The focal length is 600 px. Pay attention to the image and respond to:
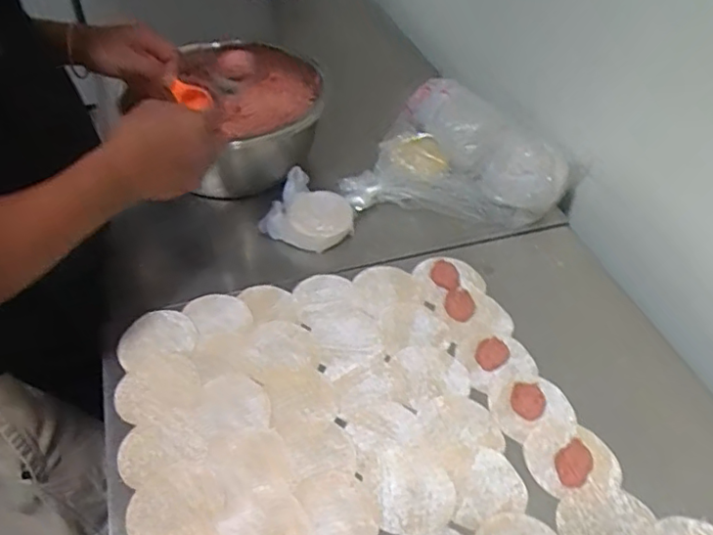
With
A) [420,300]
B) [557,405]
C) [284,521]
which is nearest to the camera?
[284,521]

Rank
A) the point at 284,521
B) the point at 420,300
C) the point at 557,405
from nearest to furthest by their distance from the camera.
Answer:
the point at 284,521 < the point at 557,405 < the point at 420,300

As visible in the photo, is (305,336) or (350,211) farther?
(350,211)

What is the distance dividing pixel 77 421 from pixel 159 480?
0.26 meters

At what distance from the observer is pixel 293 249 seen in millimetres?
776

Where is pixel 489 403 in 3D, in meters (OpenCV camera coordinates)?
(0.136, 0.140, 0.622)

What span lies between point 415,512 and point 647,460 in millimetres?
319

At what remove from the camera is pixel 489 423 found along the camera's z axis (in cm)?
60.6

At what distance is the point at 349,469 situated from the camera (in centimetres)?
56.4

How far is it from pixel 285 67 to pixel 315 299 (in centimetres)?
39.0

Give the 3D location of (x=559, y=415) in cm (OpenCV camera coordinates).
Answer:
(20.4, 14.9, 61.1)

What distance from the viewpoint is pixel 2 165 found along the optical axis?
0.86m

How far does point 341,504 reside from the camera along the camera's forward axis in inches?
21.34

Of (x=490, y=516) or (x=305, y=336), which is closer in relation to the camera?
(x=490, y=516)

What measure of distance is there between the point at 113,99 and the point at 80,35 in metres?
0.09

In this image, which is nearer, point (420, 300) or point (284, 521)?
point (284, 521)

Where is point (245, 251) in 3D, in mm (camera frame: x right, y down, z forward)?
(-148, -21, 803)

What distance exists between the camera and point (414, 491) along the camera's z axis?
1.815 ft

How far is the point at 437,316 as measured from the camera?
701mm

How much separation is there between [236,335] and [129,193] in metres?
0.20

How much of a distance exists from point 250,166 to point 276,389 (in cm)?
32.2

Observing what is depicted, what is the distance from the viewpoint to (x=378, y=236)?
79.9 centimetres

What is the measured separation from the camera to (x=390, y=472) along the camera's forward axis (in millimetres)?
564
